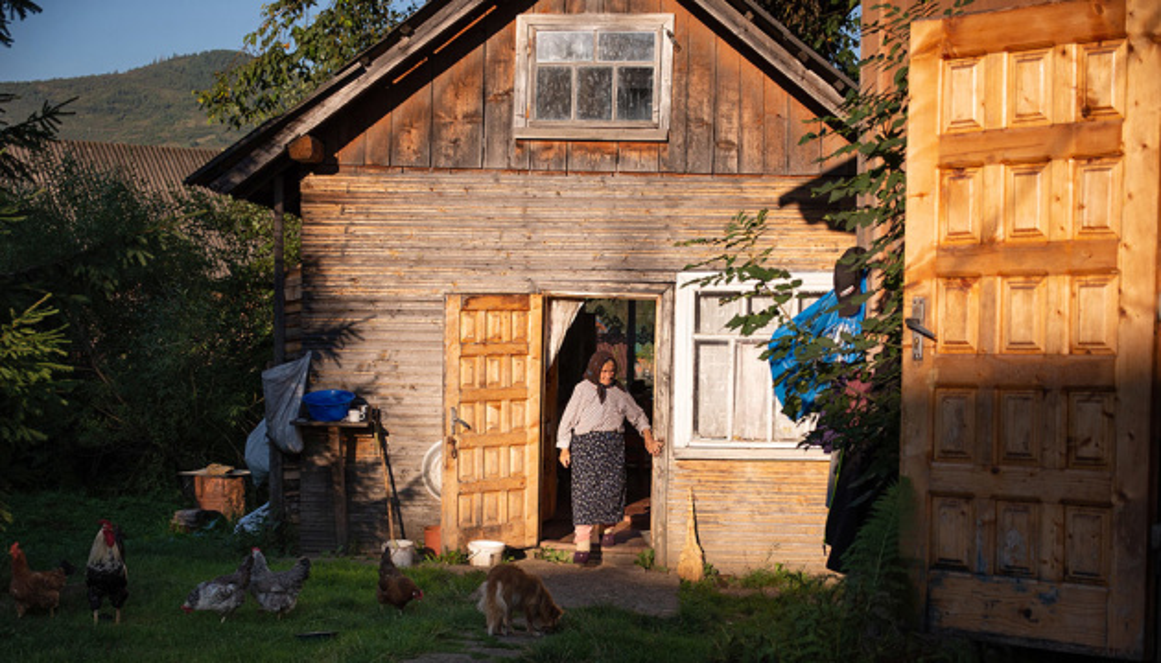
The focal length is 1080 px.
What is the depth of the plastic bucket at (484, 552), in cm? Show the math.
Edge pixels: (467, 548), (505, 548)
Physical size ≈ 36.1 cm
Size in pixels = 505 − 467 = 38 px
Depth = focal length × physical size / size in pixels = 1080 × 36.1 / 38 = 1026.0 cm
